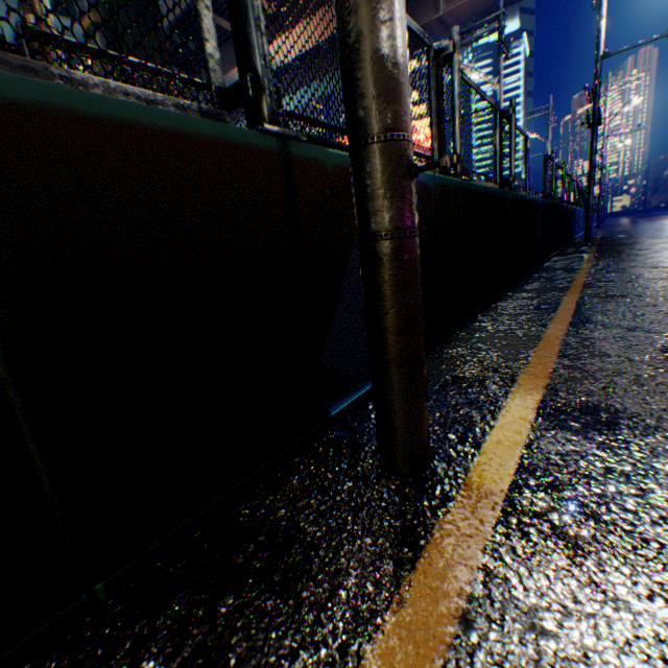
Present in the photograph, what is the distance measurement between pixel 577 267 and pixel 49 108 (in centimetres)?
740

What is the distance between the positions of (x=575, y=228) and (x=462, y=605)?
19051 mm

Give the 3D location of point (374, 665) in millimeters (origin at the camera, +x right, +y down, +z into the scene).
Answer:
(85, 703, 708)

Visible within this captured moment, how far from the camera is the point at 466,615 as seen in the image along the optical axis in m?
0.78

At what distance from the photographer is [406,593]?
845mm

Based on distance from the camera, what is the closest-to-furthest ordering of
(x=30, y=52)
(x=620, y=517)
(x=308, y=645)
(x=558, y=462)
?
(x=308, y=645) → (x=620, y=517) → (x=558, y=462) → (x=30, y=52)

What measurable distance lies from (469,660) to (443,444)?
786 millimetres

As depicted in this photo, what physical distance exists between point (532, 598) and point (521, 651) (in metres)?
0.13

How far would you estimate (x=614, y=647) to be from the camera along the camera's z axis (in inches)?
27.1

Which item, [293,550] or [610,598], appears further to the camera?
[293,550]

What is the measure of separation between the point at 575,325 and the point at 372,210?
8.63 ft

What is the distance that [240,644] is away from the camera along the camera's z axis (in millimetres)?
778

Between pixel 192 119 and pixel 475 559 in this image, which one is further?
pixel 192 119

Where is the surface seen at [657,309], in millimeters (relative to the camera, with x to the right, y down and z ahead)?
(2868, -218, 2965)

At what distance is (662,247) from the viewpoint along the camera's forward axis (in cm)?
752

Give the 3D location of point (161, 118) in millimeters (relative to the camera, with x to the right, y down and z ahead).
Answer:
(-555, -692, 1072)

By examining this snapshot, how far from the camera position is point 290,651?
2.47 feet

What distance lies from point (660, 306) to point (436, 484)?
3.29m

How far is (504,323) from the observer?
3139 mm

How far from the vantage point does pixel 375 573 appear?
91cm

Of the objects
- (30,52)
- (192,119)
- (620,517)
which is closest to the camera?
(620,517)

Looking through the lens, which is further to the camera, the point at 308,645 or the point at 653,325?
the point at 653,325

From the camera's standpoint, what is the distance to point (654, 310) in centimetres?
294
